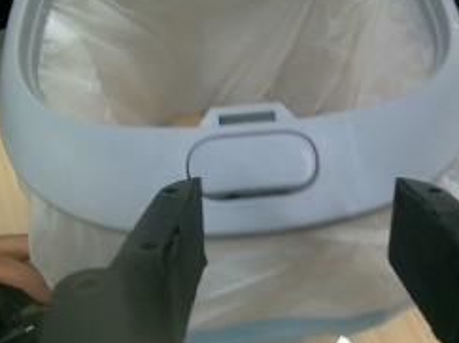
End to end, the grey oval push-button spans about 4.0 cm.
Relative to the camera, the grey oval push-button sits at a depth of 13.1 cm.
